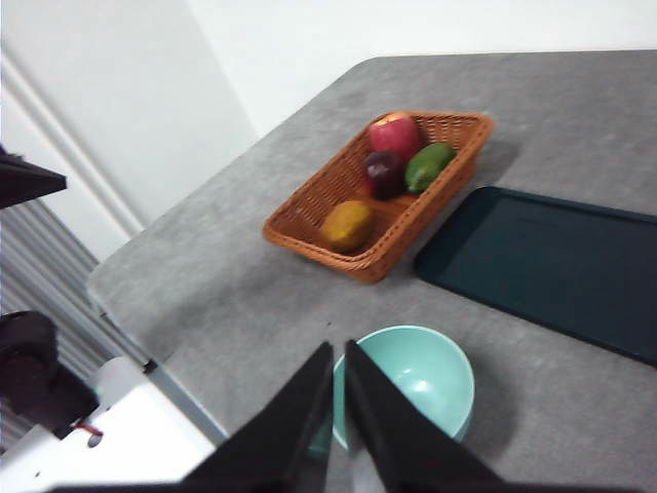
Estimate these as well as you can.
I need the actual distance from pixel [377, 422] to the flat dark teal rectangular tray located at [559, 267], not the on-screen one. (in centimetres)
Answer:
43.4 cm
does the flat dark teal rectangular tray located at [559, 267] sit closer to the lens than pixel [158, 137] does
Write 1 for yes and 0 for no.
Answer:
1
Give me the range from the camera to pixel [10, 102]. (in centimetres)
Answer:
117.6 cm
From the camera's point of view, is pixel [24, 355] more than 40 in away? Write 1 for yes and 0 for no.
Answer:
0
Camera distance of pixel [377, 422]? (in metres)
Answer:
0.082 m
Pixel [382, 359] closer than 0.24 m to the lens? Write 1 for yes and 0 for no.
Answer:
0
